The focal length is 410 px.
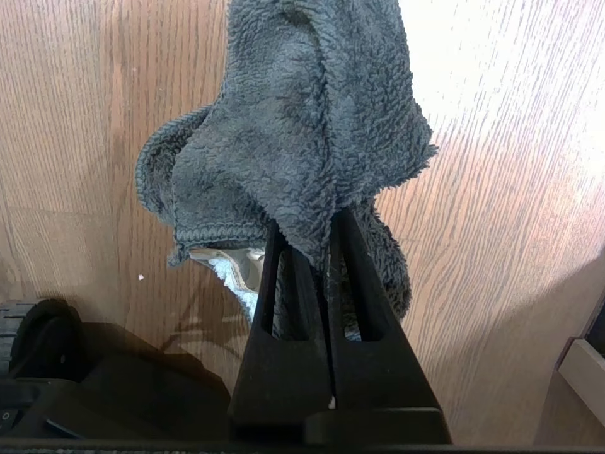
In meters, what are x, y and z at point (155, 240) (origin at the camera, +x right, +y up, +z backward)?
(-0.180, -0.017, -0.490)

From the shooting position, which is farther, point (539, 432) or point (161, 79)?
point (539, 432)

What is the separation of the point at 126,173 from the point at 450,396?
53.0cm

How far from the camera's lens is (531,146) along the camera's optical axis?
1.465ft

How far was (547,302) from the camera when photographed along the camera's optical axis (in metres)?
0.525

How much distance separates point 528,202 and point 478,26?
0.198 metres

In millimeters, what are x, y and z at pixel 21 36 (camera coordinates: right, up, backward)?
(-286, 193, -397)

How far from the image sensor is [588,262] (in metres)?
0.502

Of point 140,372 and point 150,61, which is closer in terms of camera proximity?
point 150,61

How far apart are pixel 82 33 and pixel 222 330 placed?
382 mm

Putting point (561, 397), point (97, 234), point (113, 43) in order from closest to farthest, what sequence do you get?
point (113, 43)
point (97, 234)
point (561, 397)

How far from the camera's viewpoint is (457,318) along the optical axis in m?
0.536

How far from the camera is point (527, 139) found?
1.454 ft

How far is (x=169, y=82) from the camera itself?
41.7 centimetres

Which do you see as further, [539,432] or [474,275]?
[539,432]

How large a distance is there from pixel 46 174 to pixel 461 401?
0.627 m

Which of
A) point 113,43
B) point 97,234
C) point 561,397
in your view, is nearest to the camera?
point 113,43

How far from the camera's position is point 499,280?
0.513 meters

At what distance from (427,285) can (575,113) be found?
0.791ft

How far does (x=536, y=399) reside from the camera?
59.0 cm

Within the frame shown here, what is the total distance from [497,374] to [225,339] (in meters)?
0.377

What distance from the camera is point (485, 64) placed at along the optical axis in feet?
1.352

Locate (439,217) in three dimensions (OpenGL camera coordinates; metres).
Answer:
(0.155, 0.011, -0.478)
